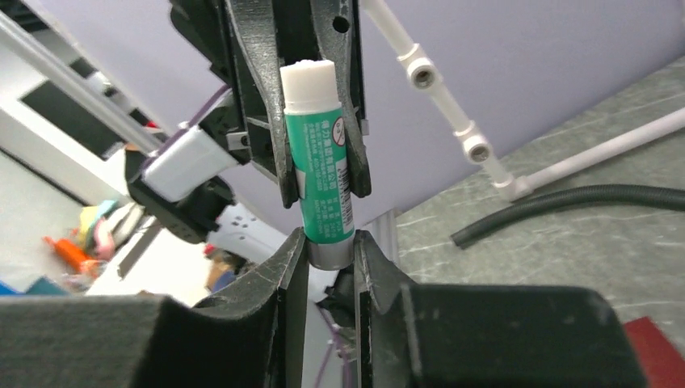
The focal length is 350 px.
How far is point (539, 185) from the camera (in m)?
0.586
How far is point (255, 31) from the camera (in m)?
0.150
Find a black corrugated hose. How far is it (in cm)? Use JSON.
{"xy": [603, 194], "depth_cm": 48.7}
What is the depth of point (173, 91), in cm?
73.8
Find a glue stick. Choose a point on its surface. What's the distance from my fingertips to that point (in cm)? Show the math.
Where the fingertips would meet: pixel (335, 236), depth ≈ 14.9 cm
Glue stick: pixel (313, 111), depth ≈ 10.9 cm
Ahead = object depth - fingertip depth = 10.9 - 14.9 = -4.0 cm
Right of the fingertips ≈ -0.5 cm
Down from the fingertips ≈ -4.4 cm
Straight-line distance = √(ahead² + right² + down²) = √((-4.0)² + (-0.5)² + (-4.4)²) = 6.0 cm
